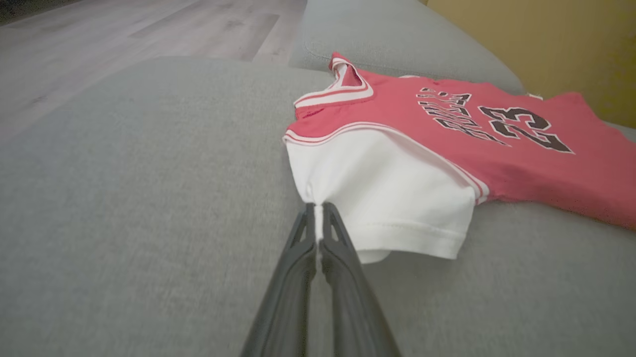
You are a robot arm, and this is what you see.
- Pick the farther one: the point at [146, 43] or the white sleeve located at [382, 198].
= point at [146, 43]
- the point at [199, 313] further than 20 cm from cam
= nope
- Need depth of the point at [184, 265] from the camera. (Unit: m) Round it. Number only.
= 0.13
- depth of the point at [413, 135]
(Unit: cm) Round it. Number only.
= 20
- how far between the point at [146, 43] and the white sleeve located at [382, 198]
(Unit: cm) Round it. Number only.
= 165
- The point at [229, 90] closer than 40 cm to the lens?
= yep
